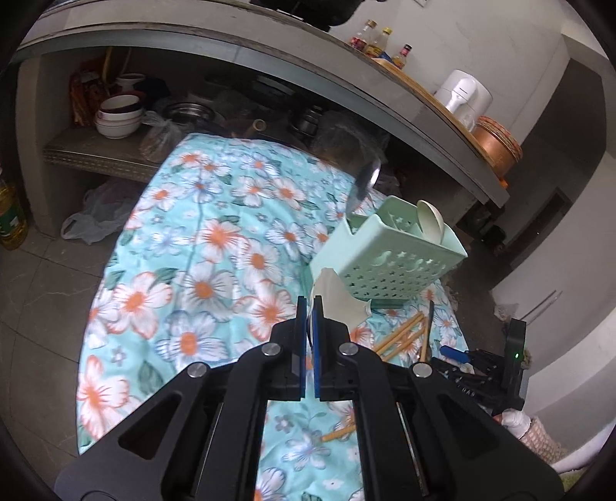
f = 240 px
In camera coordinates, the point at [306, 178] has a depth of 43.8 cm.
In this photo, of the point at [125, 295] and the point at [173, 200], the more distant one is the point at [173, 200].
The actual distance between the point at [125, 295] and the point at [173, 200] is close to 15.0 cm.
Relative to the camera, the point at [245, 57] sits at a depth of 31.9 cm.
